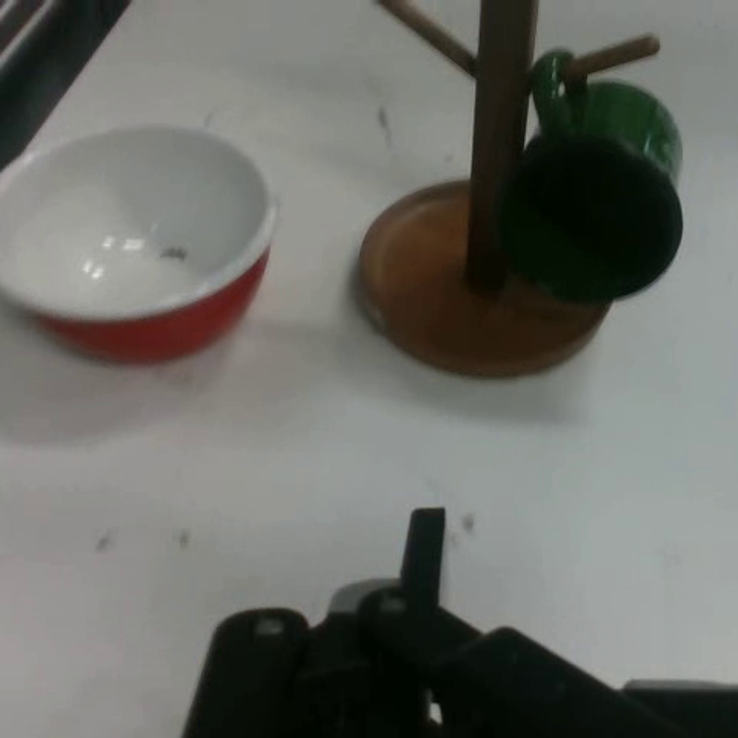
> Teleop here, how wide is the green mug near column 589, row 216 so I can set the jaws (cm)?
About 7.7 cm.
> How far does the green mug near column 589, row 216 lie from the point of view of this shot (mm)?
458 mm, roughly.
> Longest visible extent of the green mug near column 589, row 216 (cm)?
That's around 10.9 cm.
